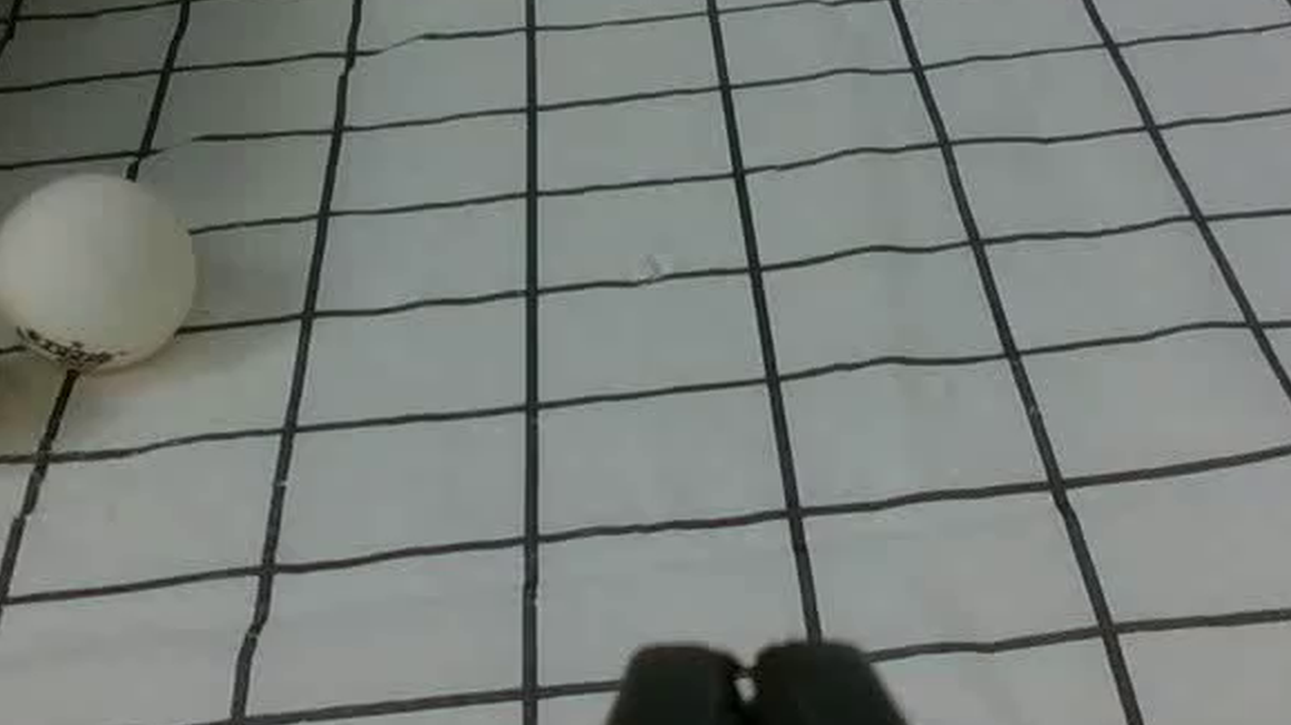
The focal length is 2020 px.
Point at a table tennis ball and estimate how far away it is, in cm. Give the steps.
Location: (96, 266)
Endpoints: (93, 175), (93, 369)
Apparent size = 369 − 175 = 194 px
Physical size ≈ 4.0 cm
Distance = focal length × physical size ÷ apparent size = 2020 × 4.0 ÷ 194 = 41.6 cm
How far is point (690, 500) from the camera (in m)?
0.369
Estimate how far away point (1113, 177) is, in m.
0.446
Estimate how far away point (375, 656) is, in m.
0.342
